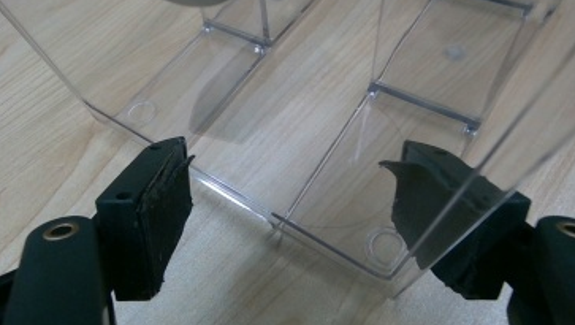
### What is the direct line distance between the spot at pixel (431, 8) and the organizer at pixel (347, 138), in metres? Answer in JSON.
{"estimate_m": 0.094}

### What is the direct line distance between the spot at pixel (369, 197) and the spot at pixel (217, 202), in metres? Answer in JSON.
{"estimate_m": 0.059}

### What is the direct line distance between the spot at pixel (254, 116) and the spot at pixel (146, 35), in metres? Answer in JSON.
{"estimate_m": 0.091}

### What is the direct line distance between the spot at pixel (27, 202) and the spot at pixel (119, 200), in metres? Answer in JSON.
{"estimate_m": 0.107}

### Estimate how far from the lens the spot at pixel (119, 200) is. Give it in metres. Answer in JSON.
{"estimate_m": 0.069}

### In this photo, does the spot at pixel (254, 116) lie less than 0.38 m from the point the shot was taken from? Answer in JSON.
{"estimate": true}

